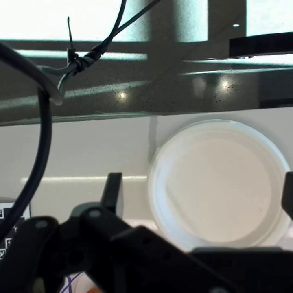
How much distance separates the camera from the plate at (224, 163)? Reply in plain English.
=> Maybe 47.6 cm.
The plate at (224, 163) and point (98, 208): distance? Reply in plain English.
=> It comes to 38.5 cm.
In this picture, how far from the camera is point (242, 115)? Reply in plain English.
=> Estimated at 46.8 cm.
